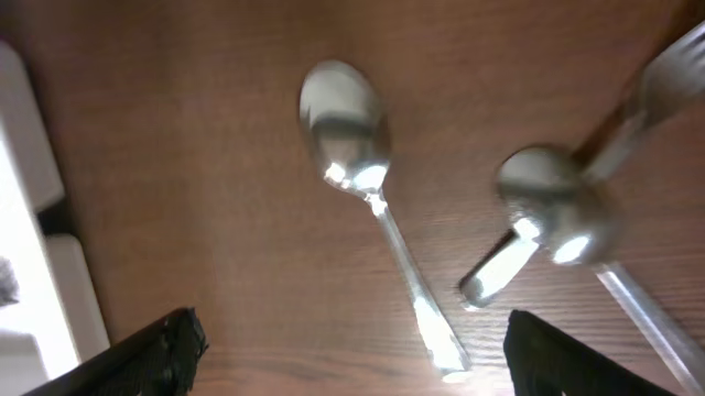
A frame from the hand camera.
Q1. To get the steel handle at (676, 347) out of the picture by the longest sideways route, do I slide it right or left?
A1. Left.

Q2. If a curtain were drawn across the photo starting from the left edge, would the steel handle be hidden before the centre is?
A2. No.

